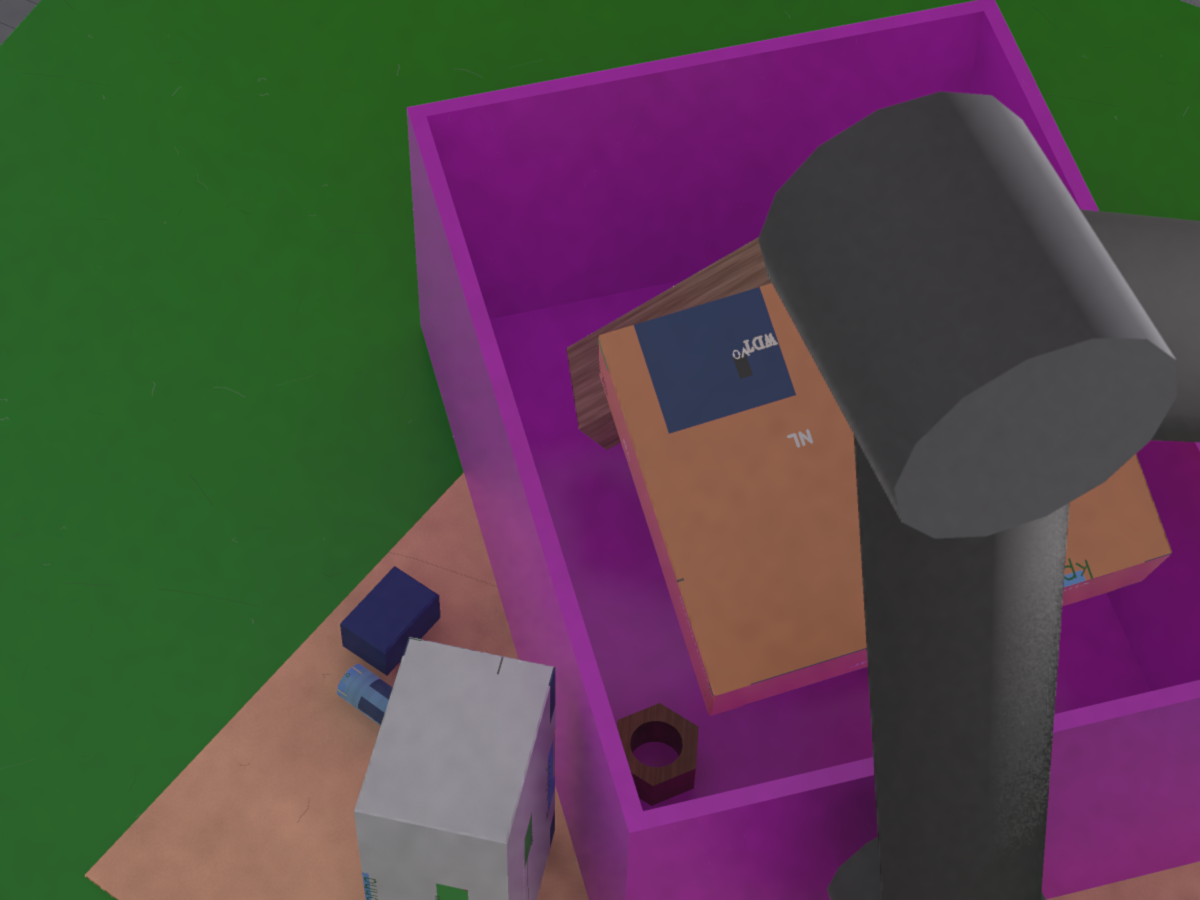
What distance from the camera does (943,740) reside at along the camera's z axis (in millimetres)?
806

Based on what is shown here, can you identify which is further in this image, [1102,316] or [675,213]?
[675,213]

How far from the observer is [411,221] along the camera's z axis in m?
1.444

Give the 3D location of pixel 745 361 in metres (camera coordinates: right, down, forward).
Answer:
(0.062, -0.037, 1.110)

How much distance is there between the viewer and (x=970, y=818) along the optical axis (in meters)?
0.852

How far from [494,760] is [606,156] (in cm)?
36.8

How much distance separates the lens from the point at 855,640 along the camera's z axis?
3.552 feet

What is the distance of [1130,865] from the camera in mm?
1207

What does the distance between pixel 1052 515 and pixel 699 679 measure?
1.426ft

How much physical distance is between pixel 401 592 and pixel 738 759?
18.2cm

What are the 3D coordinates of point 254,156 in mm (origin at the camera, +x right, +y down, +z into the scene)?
(-194, -164, 1470)

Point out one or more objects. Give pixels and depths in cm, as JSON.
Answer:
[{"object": "nut", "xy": [667, 733], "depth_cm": 124.5}]

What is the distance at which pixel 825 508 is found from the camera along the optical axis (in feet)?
3.594

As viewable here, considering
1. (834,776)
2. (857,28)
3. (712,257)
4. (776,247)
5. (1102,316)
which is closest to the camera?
(1102,316)

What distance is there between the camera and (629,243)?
137.9 cm

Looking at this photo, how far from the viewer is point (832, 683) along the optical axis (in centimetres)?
127.4

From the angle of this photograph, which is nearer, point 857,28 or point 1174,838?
point 1174,838

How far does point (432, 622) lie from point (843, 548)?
273mm
